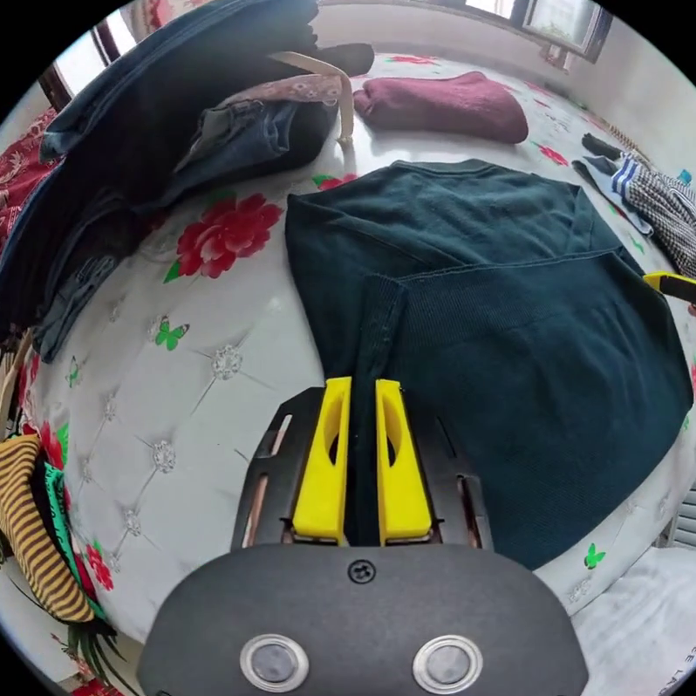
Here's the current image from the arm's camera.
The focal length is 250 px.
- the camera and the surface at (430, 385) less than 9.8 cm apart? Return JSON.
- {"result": false}
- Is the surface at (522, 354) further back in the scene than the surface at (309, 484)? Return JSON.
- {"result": true}
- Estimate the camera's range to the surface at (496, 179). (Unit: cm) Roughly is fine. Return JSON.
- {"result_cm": 27}
